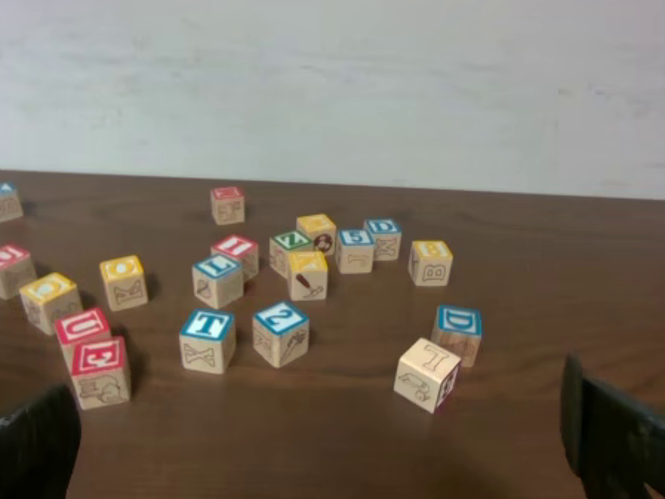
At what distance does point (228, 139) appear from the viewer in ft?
1.945

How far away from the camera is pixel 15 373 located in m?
0.314

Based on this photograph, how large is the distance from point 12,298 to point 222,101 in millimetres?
315

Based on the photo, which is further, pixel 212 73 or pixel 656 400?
pixel 212 73

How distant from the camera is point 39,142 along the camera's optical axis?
1.921ft

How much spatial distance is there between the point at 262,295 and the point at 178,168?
0.920ft

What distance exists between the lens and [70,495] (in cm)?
24.7

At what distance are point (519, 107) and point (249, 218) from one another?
354mm

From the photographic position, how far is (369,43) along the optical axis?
1.793ft

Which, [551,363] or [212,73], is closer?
[551,363]

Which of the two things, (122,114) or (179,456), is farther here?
(122,114)

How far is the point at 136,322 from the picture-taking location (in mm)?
369

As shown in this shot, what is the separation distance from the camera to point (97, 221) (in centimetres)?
50.2

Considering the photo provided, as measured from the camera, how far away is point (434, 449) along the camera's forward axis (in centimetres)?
28.9

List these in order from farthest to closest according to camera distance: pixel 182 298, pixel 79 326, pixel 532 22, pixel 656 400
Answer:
pixel 532 22 > pixel 182 298 > pixel 656 400 > pixel 79 326

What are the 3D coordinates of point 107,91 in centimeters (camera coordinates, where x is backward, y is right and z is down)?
(-55.9, -26.7, -18.8)

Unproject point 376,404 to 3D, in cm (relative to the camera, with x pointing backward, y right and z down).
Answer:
(-31.5, 2.9, 10.2)

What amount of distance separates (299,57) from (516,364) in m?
0.400

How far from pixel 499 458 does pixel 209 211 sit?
0.385 meters

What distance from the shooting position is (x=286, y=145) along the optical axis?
600 millimetres

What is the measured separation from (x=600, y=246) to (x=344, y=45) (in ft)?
1.179

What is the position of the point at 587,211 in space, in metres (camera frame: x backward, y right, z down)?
(-0.606, 0.317, -0.048)

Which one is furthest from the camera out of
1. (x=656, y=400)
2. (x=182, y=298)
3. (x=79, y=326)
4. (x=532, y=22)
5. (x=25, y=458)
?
(x=532, y=22)
